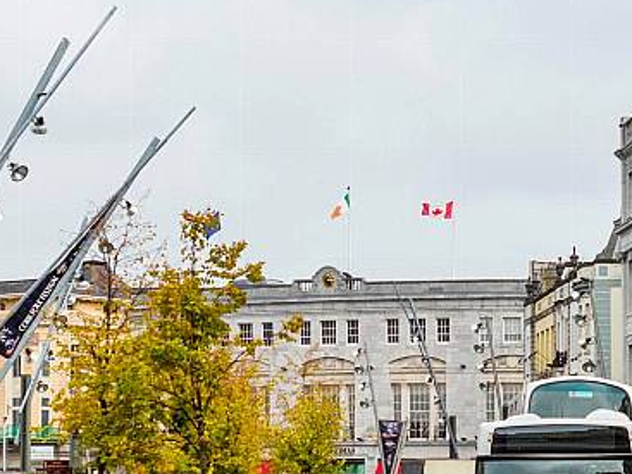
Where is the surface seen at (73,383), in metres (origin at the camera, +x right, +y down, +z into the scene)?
(-6.09, 3.69, 62.54)

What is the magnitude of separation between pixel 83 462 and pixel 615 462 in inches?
1477

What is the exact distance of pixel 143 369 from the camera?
2260 inches

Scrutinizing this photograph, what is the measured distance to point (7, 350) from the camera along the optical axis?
48035 millimetres

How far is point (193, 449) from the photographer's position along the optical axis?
2301 inches

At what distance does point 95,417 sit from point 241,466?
9.87 m

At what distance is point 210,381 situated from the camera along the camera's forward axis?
57813 mm

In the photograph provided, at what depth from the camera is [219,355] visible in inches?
2308

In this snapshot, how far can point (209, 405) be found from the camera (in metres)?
58.1

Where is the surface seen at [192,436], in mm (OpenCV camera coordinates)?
(-2900, 4686, 58006)

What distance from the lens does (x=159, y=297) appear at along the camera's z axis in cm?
5711

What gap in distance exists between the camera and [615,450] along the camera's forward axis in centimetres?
3337

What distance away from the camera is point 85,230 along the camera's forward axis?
50.4m

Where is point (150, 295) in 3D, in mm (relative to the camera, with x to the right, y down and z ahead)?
(-3858, 1376, 58108)

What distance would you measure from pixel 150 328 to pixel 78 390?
641cm
